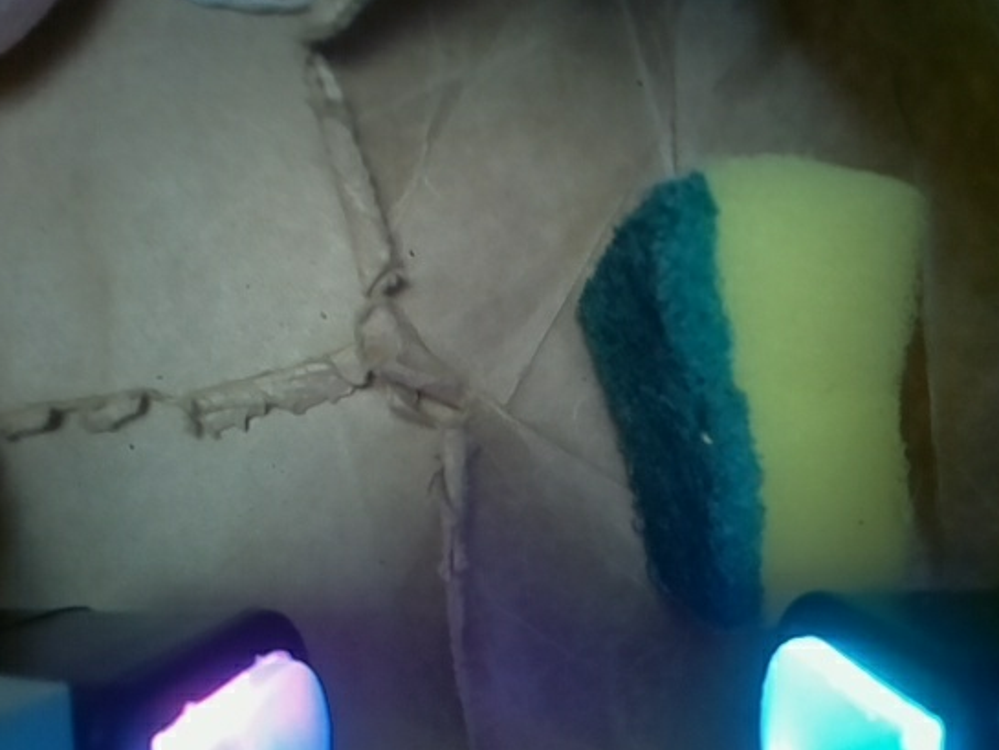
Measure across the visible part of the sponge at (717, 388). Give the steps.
True size ≈ 3.8 cm
Opposite edges: (602, 384), (899, 396)
Apparent size = √((899 - 602)² + (396 - 384)²) = 297 px
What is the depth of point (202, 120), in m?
0.078
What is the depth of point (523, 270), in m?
0.088
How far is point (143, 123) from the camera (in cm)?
7.6
